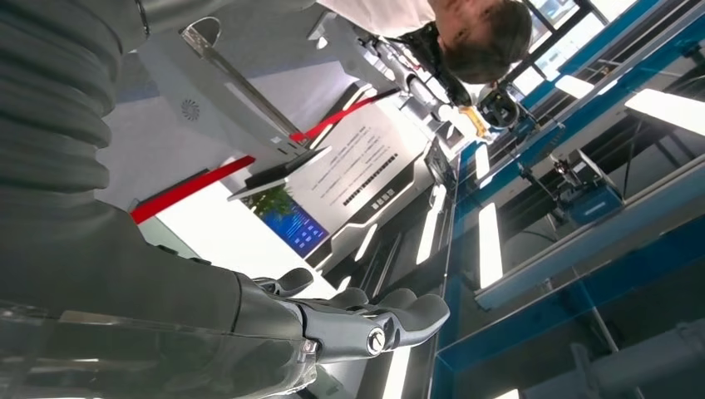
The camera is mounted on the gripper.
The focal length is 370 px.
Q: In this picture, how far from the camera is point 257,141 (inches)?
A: approximately 62.2 inches
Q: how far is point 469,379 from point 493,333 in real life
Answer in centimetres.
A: approximately 44.2 centimetres
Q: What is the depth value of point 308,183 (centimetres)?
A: approximately 897.0 centimetres
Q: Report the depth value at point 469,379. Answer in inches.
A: approximately 100.6 inches
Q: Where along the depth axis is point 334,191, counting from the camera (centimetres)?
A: approximately 886.3 centimetres
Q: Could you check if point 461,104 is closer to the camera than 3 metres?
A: yes
